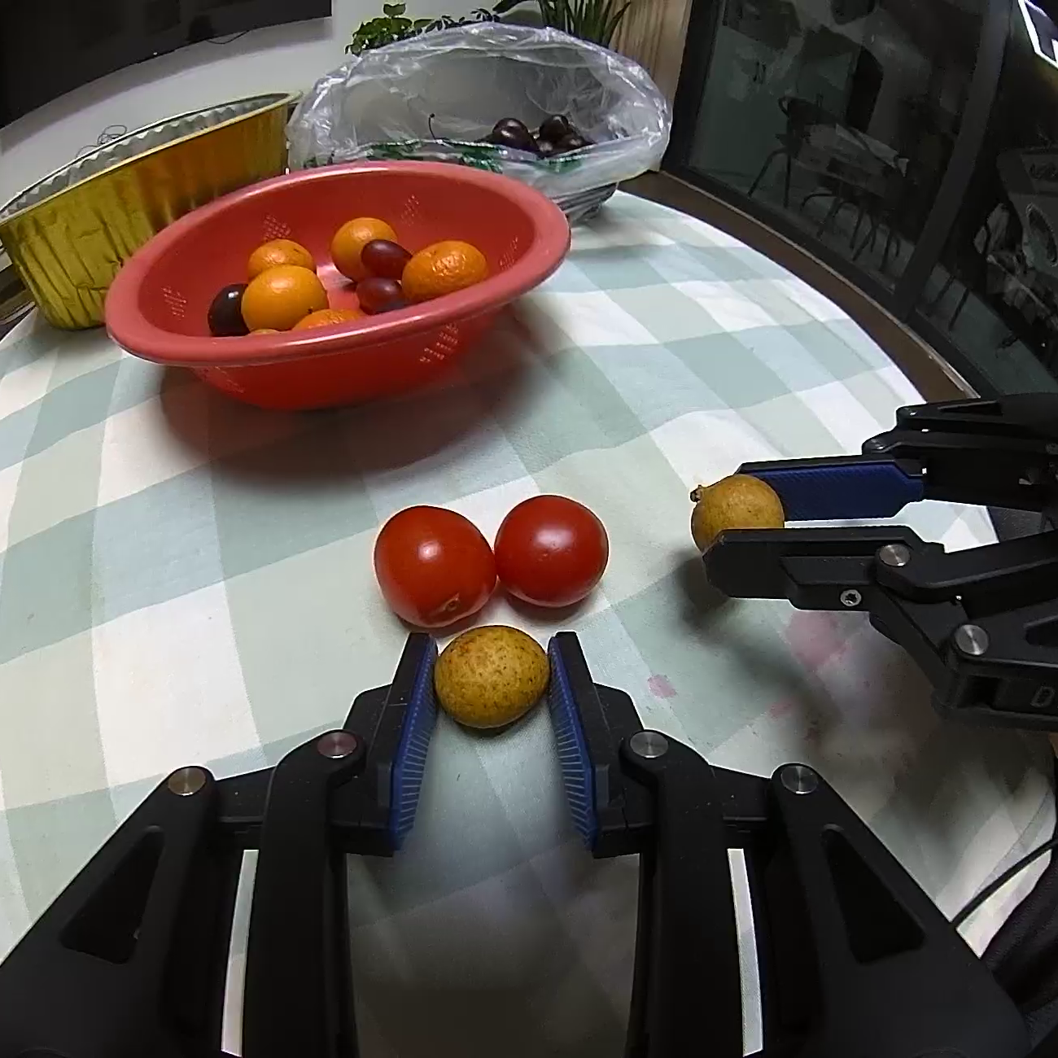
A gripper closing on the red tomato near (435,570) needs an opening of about 0.03m.
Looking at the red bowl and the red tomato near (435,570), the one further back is the red bowl.
